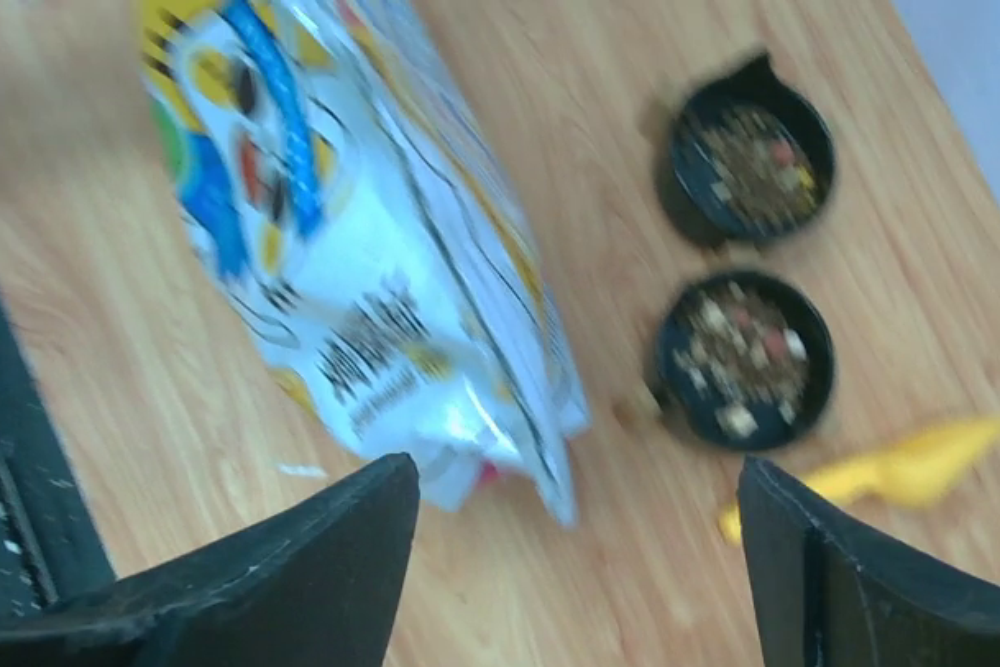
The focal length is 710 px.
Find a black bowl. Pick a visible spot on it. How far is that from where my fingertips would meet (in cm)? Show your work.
Where the fingertips would meet: at (573, 475), depth ≈ 14.9 cm
Black bowl: at (688, 406), depth ≈ 47.2 cm
Forward = object depth - fingertip depth = 47.2 - 14.9 = 32.3 cm
Right of the fingertips ≈ 6.4 cm
Down from the fingertips ≈ -0.7 cm
Straight-line distance = sqrt(forward^2 + right^2 + down^2) = sqrt(32.3^2 + 6.4^2 + (-0.7)^2) = 32.9 cm
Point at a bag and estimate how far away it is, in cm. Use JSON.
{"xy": [355, 220], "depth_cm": 24.1}
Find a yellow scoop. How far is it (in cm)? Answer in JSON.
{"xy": [915, 469], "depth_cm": 47.4}
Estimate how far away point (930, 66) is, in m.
0.61
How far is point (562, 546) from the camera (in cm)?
46.3
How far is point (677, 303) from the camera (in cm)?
45.9
